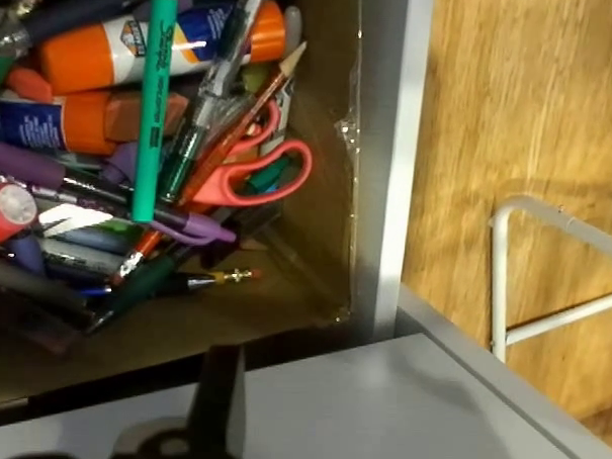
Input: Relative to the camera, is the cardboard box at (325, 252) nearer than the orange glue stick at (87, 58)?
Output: Nope
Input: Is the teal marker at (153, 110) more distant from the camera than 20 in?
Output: Nope
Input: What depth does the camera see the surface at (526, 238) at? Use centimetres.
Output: 102.5
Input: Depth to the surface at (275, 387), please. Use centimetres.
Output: 30.6
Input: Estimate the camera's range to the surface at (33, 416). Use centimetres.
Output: 30.6
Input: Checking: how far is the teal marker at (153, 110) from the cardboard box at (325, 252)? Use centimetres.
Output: 11.3
